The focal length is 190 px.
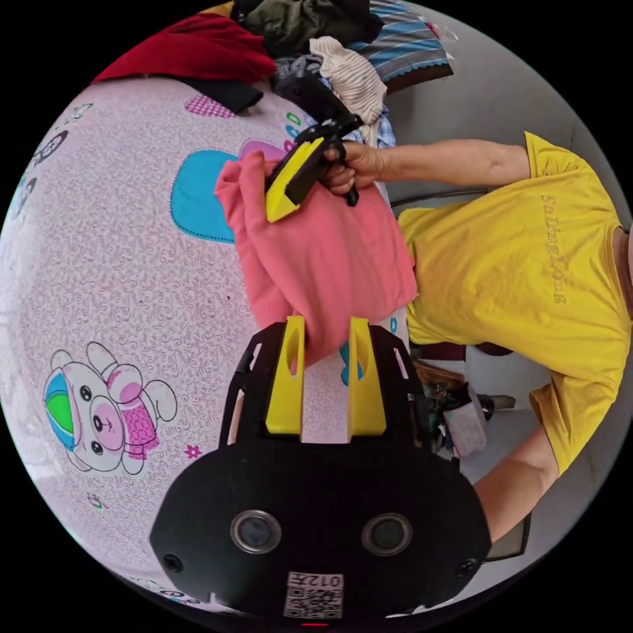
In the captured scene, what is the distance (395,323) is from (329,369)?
28.2 cm

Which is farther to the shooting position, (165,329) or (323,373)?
(323,373)

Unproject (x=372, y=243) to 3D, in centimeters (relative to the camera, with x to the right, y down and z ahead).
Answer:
(9.3, -13.6, 29.8)

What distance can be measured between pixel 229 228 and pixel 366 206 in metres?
0.234

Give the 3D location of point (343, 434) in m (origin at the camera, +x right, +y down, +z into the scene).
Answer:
(0.044, 0.204, 0.299)

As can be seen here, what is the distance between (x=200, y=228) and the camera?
0.498 ft

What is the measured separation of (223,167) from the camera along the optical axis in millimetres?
151

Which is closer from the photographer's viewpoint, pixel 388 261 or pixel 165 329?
pixel 165 329

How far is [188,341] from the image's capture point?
0.144 meters

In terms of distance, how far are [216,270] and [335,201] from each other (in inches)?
7.50

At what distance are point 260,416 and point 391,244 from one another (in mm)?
356

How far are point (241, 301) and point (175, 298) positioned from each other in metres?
0.067

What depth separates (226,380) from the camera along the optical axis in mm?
168

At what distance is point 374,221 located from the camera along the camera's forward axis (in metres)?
0.294

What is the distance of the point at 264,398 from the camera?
0.072 m

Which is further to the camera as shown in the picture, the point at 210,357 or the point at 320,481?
the point at 210,357

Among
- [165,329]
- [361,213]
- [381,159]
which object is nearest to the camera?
[165,329]

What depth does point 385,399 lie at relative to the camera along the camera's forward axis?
7.2 centimetres

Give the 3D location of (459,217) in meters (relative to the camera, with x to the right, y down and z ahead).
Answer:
(0.345, -0.257, 0.334)

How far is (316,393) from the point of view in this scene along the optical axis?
25.9 centimetres

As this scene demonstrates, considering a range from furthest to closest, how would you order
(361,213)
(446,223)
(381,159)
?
1. (446,223)
2. (361,213)
3. (381,159)

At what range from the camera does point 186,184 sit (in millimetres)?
135
